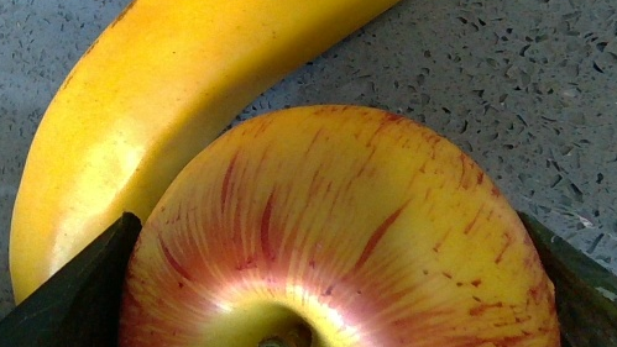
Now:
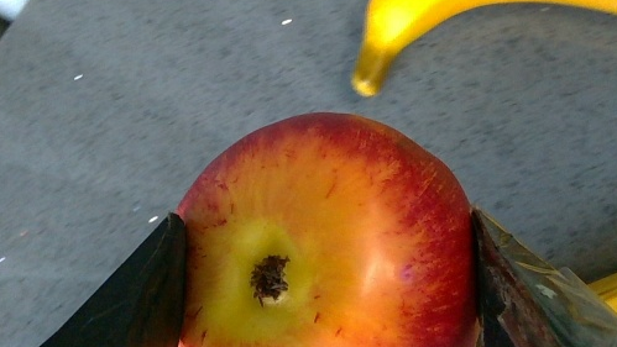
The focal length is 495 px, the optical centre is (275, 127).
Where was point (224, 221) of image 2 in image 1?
moved
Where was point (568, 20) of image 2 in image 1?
out of view
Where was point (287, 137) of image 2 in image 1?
moved
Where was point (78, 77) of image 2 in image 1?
out of view
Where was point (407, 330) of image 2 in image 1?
moved
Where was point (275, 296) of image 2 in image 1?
moved
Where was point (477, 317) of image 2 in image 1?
on the gripper
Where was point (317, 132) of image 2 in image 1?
moved
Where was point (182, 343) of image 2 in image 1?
on the gripper
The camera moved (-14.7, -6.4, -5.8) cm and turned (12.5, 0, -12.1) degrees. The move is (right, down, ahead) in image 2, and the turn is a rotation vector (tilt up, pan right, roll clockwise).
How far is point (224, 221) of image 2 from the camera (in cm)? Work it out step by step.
Same point in image 1: it moved, so can't triangulate
Estimated depth ~ 9.2 cm
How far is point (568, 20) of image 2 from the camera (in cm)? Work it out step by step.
Same point in image 1: out of view, so can't triangulate
Estimated depth ~ 24.5 cm
